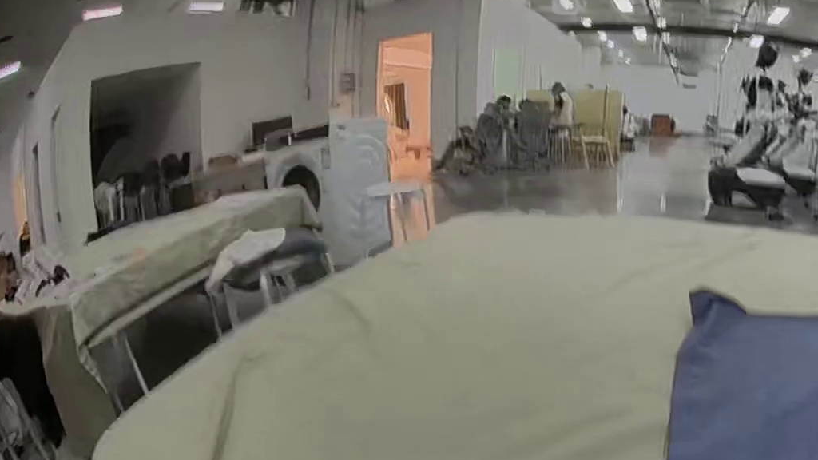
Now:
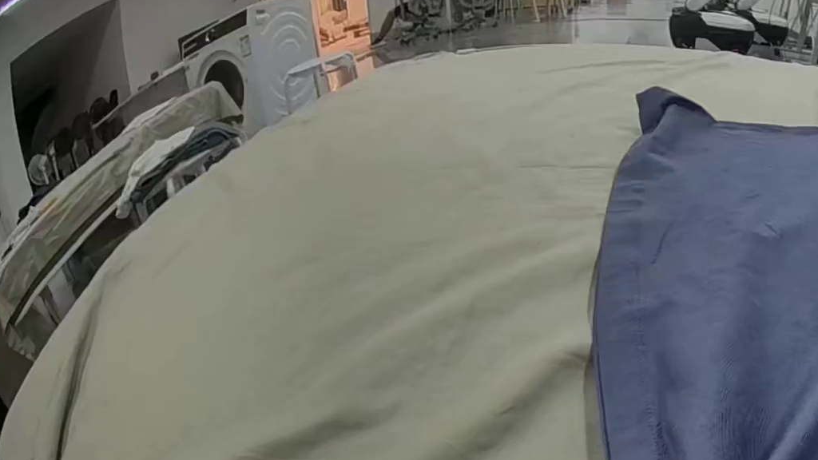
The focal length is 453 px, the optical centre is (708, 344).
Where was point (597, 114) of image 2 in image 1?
[659, 304]
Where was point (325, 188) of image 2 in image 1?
[451, 341]
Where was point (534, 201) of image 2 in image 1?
[621, 379]
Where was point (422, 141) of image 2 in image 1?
[523, 313]
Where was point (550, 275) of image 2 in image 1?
[639, 434]
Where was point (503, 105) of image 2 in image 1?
[582, 285]
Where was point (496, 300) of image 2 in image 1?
[606, 448]
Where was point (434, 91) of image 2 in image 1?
[520, 259]
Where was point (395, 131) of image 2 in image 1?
[497, 297]
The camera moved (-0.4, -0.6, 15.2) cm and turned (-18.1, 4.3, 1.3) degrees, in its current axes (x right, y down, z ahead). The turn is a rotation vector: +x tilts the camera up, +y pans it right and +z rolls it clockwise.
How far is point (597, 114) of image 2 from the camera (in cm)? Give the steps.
In image 1: (659, 304)
Lens distortion: too large to triangulate
Depth ≈ 44.8 cm
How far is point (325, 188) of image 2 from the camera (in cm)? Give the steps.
In image 1: (451, 341)
Lens distortion: too large to triangulate
Depth ≈ 30.4 cm
